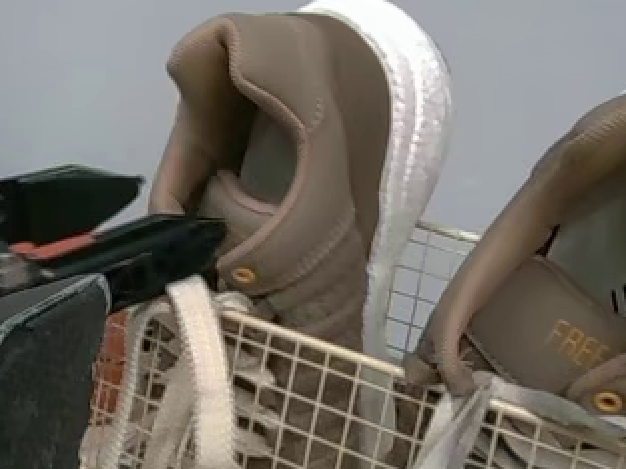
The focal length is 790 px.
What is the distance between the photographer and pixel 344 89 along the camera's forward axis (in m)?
0.263

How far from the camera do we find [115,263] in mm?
238

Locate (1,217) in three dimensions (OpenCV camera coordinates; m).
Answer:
(-0.098, -0.005, 0.245)

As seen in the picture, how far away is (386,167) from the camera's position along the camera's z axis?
0.276m

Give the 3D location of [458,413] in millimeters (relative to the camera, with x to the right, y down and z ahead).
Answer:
(43, 53, 231)

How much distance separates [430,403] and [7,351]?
0.663ft

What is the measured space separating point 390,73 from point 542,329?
0.102 metres

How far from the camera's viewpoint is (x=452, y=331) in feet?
0.761

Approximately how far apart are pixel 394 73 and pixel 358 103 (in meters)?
0.018

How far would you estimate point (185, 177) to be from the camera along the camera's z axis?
0.281 m

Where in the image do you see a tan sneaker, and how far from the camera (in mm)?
[309, 159], 254 mm

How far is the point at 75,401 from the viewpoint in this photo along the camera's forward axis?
3.48 inches

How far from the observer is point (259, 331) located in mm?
271

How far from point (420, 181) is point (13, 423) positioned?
22.1cm

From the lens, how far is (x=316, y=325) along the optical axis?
10.63 inches
